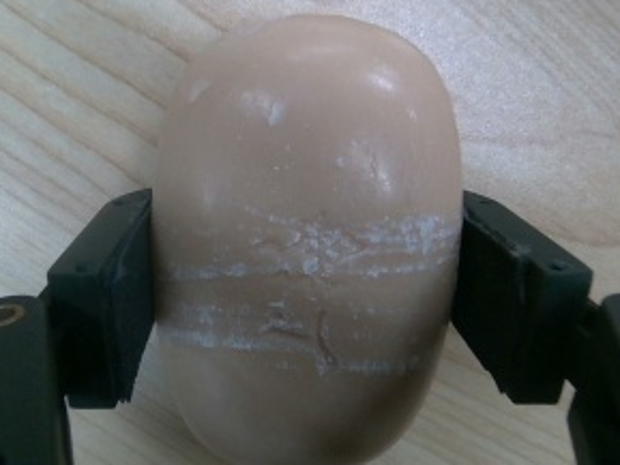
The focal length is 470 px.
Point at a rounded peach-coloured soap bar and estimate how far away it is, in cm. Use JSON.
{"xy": [307, 191], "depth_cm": 7.1}
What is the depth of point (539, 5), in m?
0.09
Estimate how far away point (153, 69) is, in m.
0.10
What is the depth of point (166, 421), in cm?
11.8
